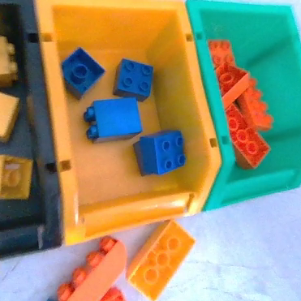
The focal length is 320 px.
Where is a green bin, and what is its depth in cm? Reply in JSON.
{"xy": [279, 169], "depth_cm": 33.7}
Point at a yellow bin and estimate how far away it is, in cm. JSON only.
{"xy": [117, 213], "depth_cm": 24.3}
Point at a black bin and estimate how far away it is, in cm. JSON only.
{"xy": [48, 177], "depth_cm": 19.9}
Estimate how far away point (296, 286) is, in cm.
34.1
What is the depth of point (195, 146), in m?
0.261
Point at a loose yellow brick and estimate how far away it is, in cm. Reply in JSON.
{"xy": [161, 258], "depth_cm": 27.6}
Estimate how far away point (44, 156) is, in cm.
20.1
